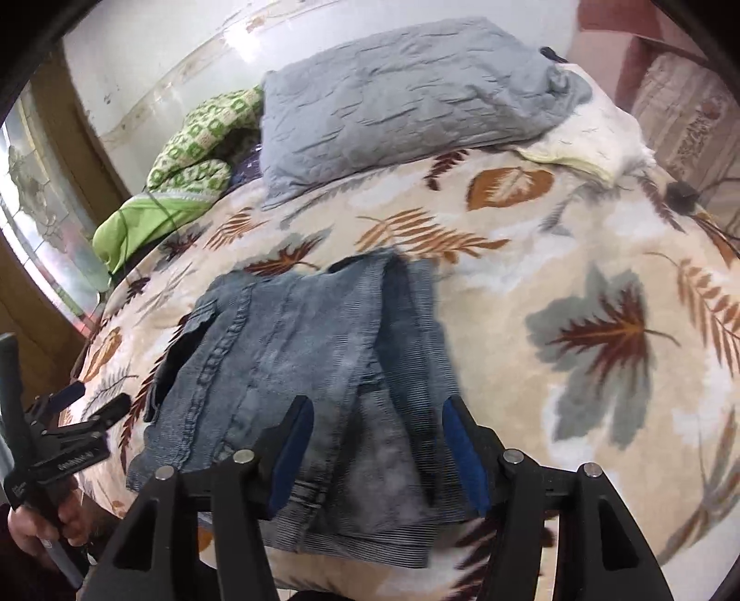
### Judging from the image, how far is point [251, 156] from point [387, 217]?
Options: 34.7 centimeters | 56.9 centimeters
56.9 centimeters

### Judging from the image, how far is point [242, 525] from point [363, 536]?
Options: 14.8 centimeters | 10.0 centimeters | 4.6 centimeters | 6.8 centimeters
10.0 centimeters

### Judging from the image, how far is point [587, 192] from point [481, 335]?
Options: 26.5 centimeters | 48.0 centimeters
26.5 centimeters

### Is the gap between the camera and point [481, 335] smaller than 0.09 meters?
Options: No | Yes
No

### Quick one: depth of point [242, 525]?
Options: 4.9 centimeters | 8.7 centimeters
4.9 centimeters

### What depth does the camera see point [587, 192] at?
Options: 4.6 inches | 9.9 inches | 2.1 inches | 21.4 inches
9.9 inches

